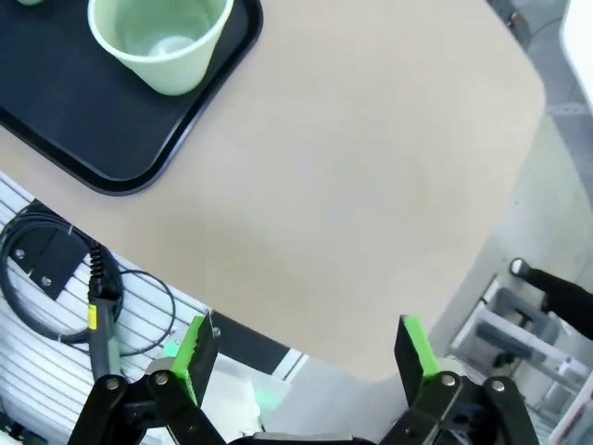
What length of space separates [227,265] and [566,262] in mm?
2728

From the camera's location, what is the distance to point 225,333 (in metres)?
0.510

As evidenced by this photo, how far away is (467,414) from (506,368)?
2.594 metres

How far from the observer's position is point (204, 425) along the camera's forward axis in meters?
0.078

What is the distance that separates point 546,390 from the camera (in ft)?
8.013

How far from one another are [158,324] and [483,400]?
0.506 m

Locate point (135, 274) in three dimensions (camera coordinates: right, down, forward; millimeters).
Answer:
(-249, 67, 471)

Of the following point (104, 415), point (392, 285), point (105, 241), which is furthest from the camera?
point (392, 285)

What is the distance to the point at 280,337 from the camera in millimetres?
394

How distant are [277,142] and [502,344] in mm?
1908

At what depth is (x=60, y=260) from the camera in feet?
1.353

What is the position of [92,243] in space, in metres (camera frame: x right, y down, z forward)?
(-0.300, 0.018, 0.425)

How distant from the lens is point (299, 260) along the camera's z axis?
38.0 centimetres

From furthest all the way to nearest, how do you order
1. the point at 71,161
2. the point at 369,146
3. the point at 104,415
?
1. the point at 369,146
2. the point at 71,161
3. the point at 104,415

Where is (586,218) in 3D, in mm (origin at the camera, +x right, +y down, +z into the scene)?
(2357, -105, 2004)

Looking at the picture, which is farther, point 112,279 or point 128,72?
point 112,279

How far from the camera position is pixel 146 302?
484mm

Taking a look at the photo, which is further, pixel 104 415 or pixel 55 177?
pixel 55 177

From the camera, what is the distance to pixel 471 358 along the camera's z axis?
190.3cm

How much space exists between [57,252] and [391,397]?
6.306 ft

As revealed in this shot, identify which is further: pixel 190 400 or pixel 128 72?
pixel 128 72

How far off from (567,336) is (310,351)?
10.623 ft

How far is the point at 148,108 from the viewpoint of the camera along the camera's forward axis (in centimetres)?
29.8
